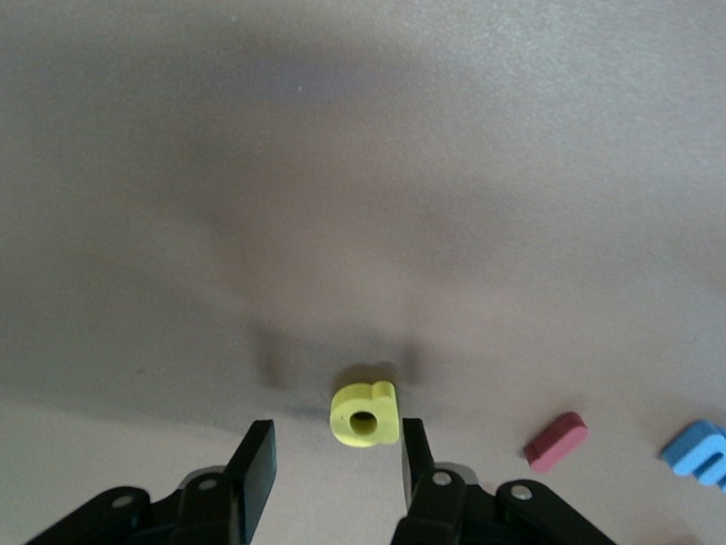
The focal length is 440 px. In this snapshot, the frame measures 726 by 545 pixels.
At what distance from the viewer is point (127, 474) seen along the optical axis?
0.183m

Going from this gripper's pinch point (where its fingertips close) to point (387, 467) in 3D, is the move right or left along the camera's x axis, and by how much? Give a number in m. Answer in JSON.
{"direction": "right", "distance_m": 0.019}

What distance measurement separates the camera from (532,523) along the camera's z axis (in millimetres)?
96

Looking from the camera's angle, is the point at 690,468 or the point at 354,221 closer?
the point at 354,221

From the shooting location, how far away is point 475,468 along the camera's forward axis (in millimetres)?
185

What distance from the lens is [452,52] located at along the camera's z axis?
0.367 feet

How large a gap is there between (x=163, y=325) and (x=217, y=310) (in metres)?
0.020

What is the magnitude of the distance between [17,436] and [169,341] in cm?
8.3

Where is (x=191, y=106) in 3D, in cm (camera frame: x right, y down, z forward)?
(-4.7, -4.6, 11.7)

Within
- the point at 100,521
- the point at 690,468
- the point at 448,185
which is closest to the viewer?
the point at 100,521

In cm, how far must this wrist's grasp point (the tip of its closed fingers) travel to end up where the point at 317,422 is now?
1.3

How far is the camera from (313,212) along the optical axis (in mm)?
131

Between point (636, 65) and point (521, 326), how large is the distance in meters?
0.083

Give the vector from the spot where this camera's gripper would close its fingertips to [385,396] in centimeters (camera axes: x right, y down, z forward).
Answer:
(1.7, -2.0, -0.8)

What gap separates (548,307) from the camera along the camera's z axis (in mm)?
148

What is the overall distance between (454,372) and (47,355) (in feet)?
0.478

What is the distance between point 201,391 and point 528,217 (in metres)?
0.129

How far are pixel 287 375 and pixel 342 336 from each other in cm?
2.6

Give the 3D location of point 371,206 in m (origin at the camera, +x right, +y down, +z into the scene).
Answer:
(0.001, -0.021, 0.131)

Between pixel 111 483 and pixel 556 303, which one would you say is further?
pixel 111 483

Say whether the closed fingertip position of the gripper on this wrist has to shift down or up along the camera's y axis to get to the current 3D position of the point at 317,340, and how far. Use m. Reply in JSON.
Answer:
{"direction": "up", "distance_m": 0.041}

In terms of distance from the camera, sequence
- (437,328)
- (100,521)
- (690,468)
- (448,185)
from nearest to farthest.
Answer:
1. (100,521)
2. (448,185)
3. (437,328)
4. (690,468)

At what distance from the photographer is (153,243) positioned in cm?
13.5

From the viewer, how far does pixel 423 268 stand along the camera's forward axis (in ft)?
0.461

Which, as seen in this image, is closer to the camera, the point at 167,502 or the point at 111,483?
the point at 167,502

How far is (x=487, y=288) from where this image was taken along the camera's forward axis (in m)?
0.144

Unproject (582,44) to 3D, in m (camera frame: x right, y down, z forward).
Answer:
(0.055, -0.059, 0.111)
